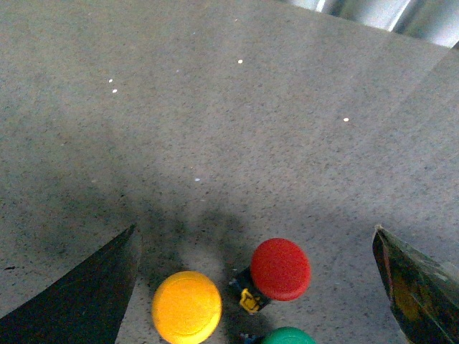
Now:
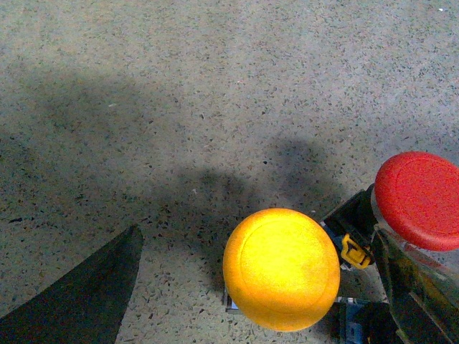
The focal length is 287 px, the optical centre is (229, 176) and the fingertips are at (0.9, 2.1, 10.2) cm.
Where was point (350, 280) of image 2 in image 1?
[254, 322]
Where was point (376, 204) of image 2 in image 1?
[251, 272]
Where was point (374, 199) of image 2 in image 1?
[251, 269]
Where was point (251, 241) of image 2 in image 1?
[169, 291]
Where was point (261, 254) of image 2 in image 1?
[172, 301]
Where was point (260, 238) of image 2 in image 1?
[174, 290]
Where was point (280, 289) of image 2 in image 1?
[180, 321]
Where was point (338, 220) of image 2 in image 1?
[241, 278]
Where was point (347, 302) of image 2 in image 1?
[245, 337]
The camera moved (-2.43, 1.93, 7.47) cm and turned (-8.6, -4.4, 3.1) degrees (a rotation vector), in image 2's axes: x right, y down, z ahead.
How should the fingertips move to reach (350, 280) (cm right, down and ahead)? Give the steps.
Match in image 1: (254, 322)
Lens distortion: small
Without the rotation = (254, 322) rotated by (8.6, 4.4, -3.1) degrees = (281, 270)
Shift in x = 281 - 350 = -69 px
Pixels from centre = 281 - 229 = 52 px
Depth = (focal length * move right - pixels from centre * move ahead) / shift = (287 * (-2.43) - 52 * 7.47) / (-69) = (-697.41 - 388.44) / (-69) = -1085.85 / (-69) = 15.7 cm
Right of the camera = (x - centre x) * depth / focal length = (350 - 229) * 15.7 / 287 = 6.6 cm
Down from the camera = (y - centre y) * depth / focal length = (280 - 176) * 15.7 / 287 = 5.7 cm
Offset = (right, down, depth) - fingertips = (6.6, 5.7, 15.7) - (0.9, 2.1, 10.2) = (5.7, 3.6, 5.5) cm
Between the fingers? no
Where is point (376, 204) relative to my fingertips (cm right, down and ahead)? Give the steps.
Match in image 1: (251, 272)
Lens distortion: small
Without the rotation = (251, 272) rotated by (8.6, 4.4, -3.1) degrees = (276, 225)
Shift in x = 276 - 376 = -100 px
Pixels from centre = 276 - 229 = 47 px
Depth = (focal length * move right - pixels from centre * move ahead) / shift = (287 * (-2.43) - 47 * 7.47) / (-100) = (-697.41 - 351.09) / (-100) = -1048.5 / (-100) = 10.5 cm
Right of the camera = (x - centre x) * depth / focal length = (376 - 229) * 10.5 / 287 = 5.4 cm
Down from the camera = (y - centre y) * depth / focal length = (204 - 176) * 10.5 / 287 = 1.0 cm
Offset = (right, down, depth) - fingertips = (5.4, 1.0, 10.5) - (0.9, 2.1, 10.2) = (4.5, -1.1, 0.3) cm
Between the fingers? maybe
